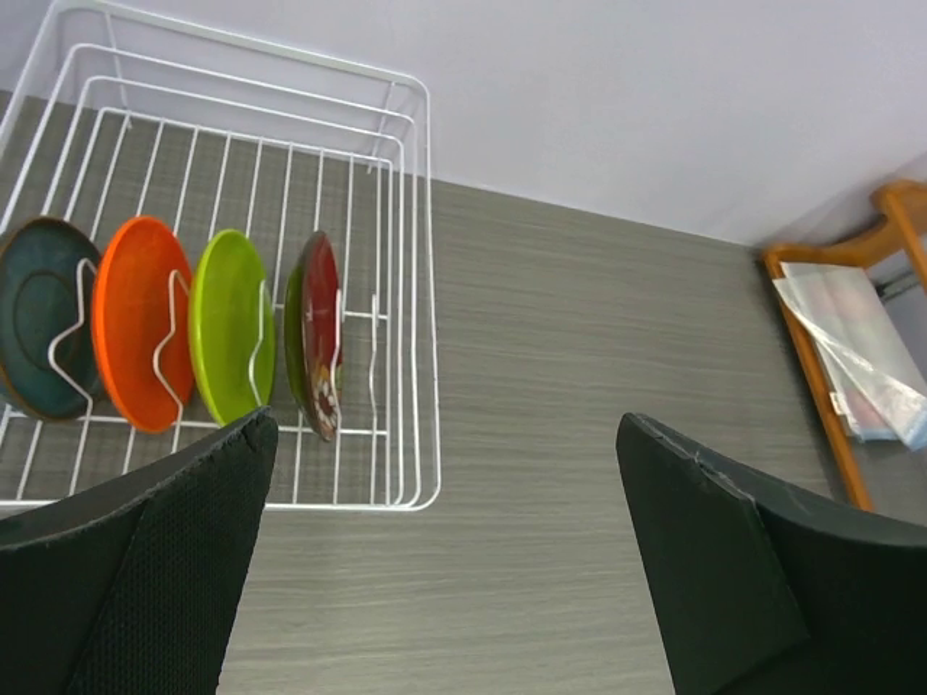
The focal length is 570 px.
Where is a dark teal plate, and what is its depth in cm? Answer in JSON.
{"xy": [44, 252], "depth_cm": 37.3}
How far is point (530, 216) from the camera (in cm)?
65.8
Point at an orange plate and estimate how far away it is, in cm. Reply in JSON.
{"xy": [142, 254], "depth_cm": 38.7}
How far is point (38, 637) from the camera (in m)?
0.06
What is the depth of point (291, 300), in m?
0.40
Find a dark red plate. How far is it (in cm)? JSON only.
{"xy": [320, 278], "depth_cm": 41.5}
